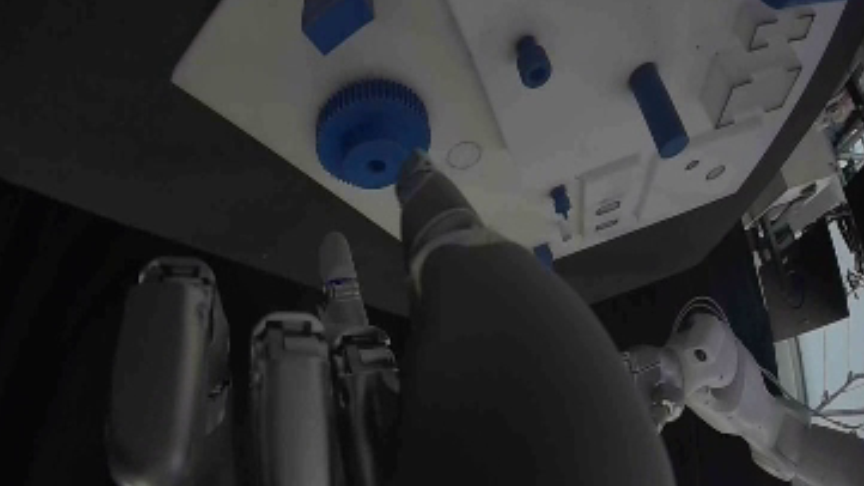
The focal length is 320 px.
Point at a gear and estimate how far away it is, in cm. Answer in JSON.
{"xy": [362, 128], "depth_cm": 14.4}
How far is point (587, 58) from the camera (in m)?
0.120
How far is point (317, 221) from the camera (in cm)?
24.0
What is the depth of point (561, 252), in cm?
37.1
